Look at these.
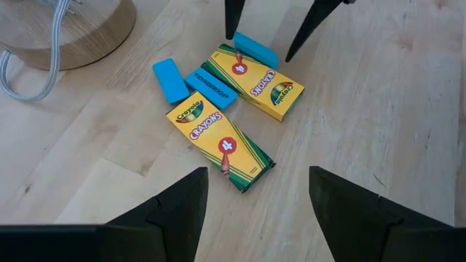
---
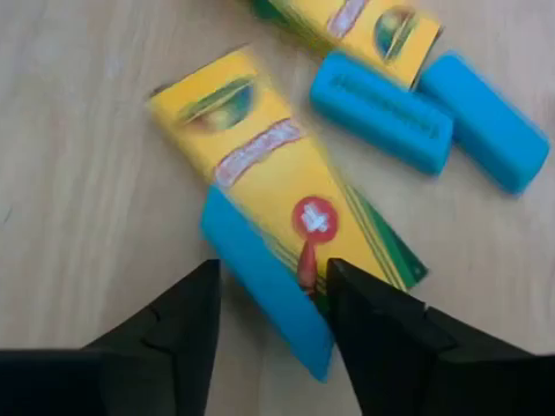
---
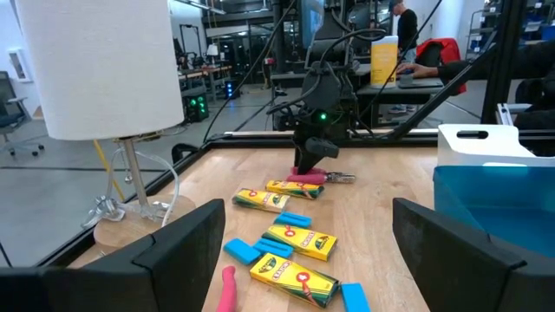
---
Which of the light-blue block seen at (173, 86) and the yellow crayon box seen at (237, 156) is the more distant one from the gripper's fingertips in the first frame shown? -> The light-blue block
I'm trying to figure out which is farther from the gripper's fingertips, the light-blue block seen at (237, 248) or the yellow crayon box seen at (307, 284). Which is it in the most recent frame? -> The light-blue block
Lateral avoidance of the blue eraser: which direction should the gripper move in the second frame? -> Left
